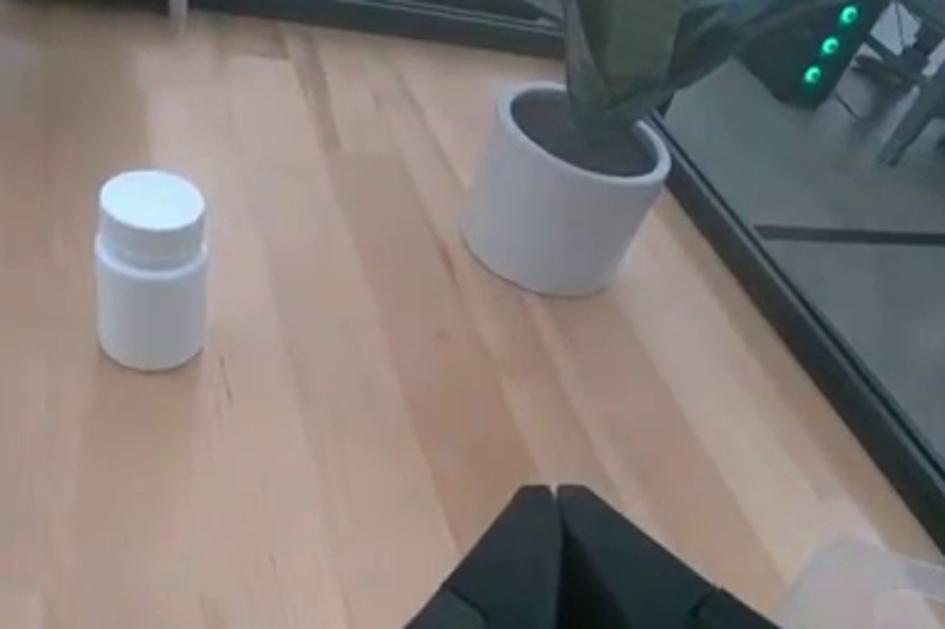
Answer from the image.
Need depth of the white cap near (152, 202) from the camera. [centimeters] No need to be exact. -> 28 cm
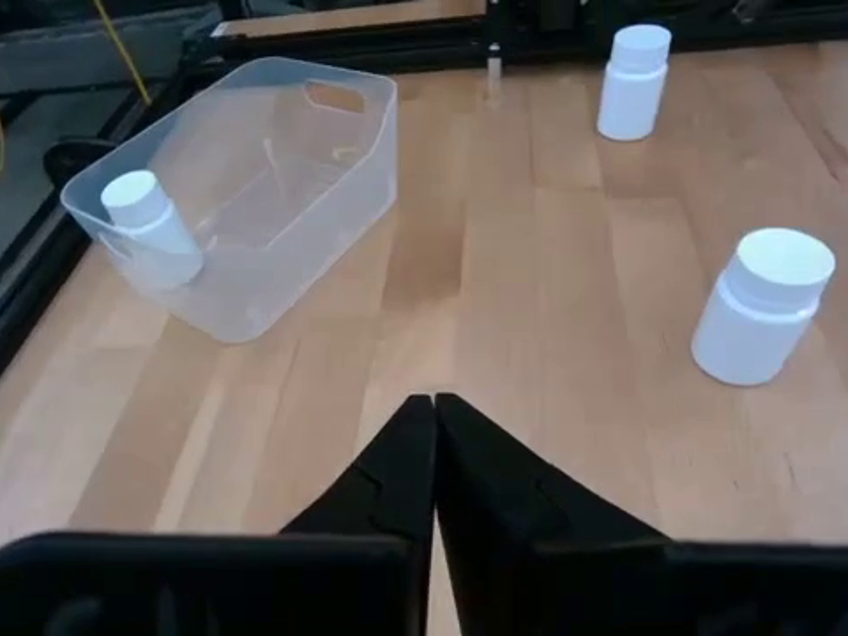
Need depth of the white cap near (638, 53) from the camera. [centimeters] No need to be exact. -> 37 cm
